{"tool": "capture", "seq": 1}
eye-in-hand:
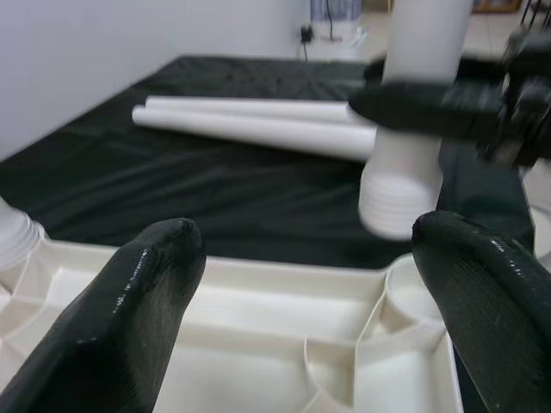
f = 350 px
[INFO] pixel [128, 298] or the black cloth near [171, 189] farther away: The black cloth near [171, 189].
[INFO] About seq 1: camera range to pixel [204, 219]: 0.362m.
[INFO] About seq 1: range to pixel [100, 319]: 0.058m.
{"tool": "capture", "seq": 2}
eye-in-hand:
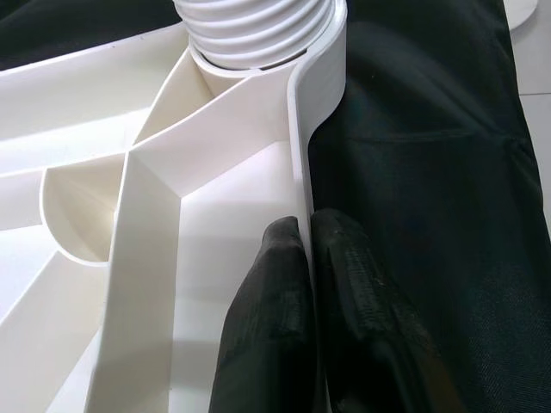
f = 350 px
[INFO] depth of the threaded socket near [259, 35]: 0.109m.
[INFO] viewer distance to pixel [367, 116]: 0.143m.
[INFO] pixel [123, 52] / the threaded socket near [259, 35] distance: 0.077m.
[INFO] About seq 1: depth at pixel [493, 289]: 0.067m.
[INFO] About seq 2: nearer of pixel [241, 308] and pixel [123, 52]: Pixel [241, 308].
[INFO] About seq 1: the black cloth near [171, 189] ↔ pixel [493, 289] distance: 0.378m.
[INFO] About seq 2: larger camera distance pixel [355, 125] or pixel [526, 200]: Pixel [355, 125].
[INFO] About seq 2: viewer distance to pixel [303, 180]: 0.096m.
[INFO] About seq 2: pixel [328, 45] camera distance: 0.115m.
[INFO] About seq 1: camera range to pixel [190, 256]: 0.092m.
